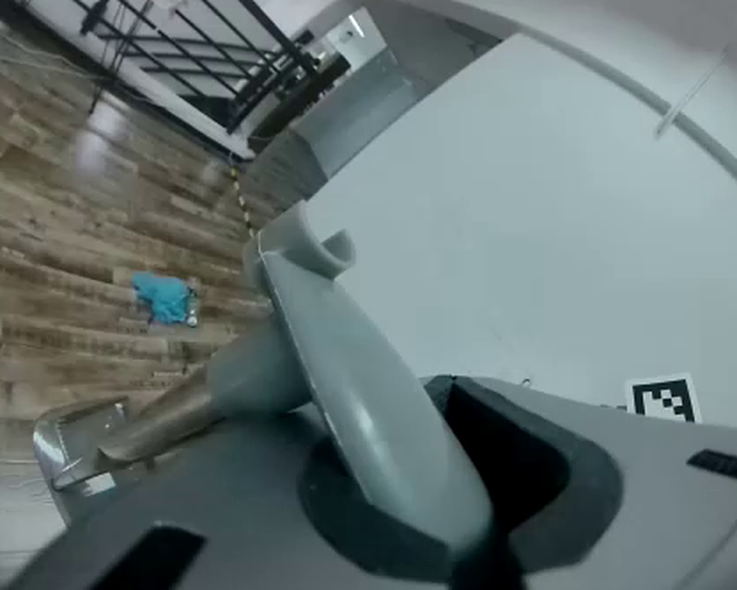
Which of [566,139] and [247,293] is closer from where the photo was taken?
[566,139]

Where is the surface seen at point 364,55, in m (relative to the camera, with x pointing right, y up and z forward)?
(-0.366, 4.266, 3.809)

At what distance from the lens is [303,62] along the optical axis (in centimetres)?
177.2

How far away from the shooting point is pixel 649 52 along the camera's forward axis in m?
0.487

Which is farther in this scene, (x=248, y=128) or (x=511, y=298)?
(x=248, y=128)

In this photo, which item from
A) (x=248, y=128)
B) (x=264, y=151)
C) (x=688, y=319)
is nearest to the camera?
(x=688, y=319)

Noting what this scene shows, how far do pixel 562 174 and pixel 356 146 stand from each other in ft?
13.486

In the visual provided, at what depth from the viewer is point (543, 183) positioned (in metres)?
0.849

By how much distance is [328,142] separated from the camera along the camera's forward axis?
459.8 centimetres

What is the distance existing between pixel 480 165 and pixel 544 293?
2.051ft

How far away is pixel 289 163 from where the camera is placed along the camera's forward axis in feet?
10.782

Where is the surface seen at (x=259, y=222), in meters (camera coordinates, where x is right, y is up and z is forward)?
(-0.824, 0.510, 1.976)

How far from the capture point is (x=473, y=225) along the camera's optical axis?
1001 millimetres

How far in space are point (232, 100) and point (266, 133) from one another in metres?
1.361

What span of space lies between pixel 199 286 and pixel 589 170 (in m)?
1.800

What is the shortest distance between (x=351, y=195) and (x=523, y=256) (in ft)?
3.055

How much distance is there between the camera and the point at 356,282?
1286 mm

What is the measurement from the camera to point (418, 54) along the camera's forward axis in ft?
11.299

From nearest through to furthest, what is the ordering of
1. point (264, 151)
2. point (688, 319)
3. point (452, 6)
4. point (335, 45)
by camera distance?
1. point (688, 319)
2. point (452, 6)
3. point (264, 151)
4. point (335, 45)

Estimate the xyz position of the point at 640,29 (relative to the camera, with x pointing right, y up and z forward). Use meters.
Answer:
(1.352, 1.410, 0.486)

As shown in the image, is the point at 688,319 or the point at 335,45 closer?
the point at 688,319

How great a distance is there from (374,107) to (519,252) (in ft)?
15.190

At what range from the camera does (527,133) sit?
0.897 m
